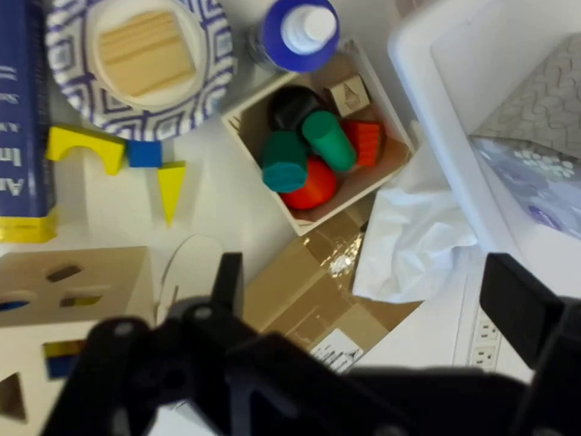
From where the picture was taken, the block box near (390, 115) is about 0.412 m away.
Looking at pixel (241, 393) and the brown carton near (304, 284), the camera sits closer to pixel (241, 393).
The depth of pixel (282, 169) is 0.378 m.
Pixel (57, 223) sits 0.432 m from the camera.
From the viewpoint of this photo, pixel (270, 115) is 0.409 m away.
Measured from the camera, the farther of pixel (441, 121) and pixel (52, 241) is pixel (52, 241).
